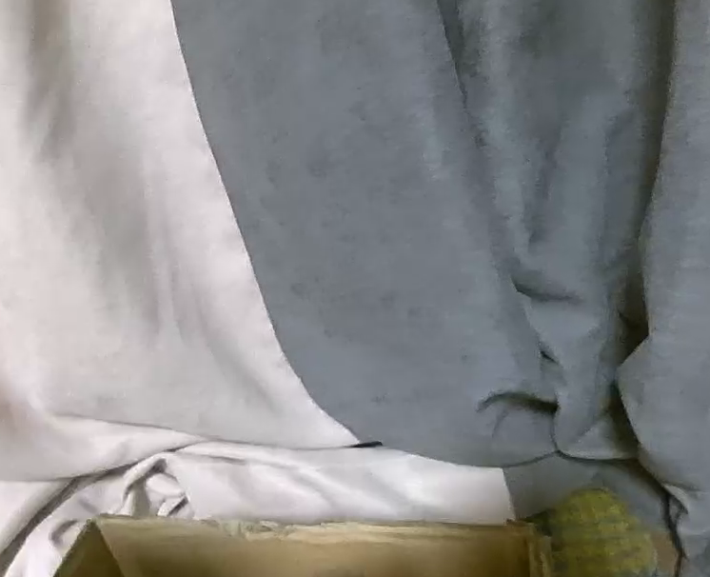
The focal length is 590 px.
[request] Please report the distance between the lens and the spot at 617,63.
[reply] 33.1 centimeters
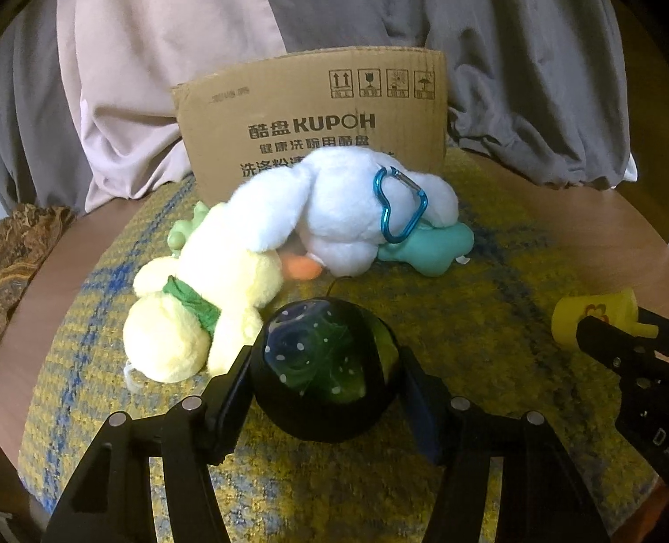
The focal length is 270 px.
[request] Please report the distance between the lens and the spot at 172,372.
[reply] 11.8 centimeters
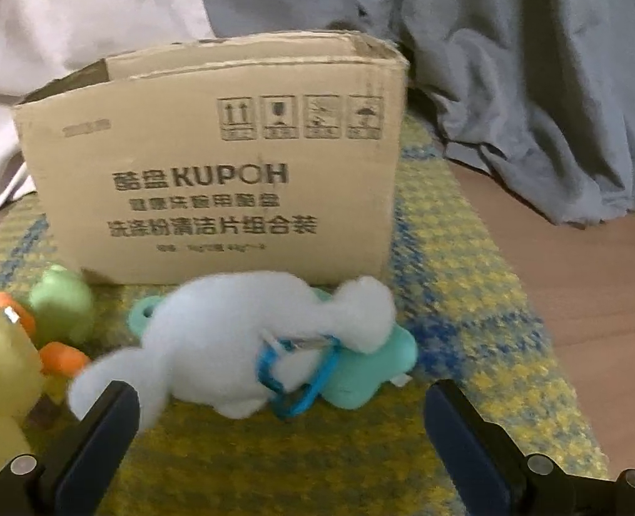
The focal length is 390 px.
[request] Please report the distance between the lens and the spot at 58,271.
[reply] 20.3 centimeters
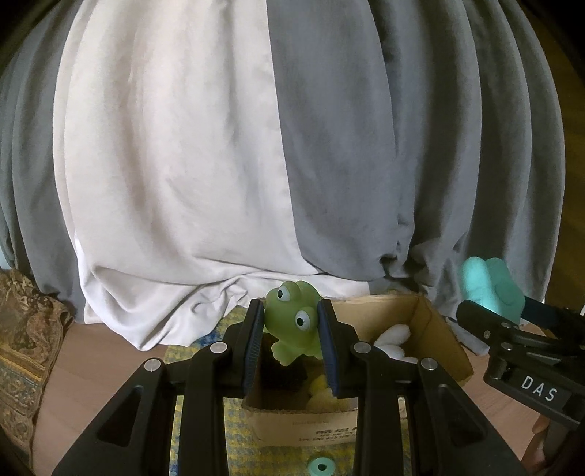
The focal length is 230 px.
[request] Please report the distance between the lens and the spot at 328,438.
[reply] 18.5 centimeters
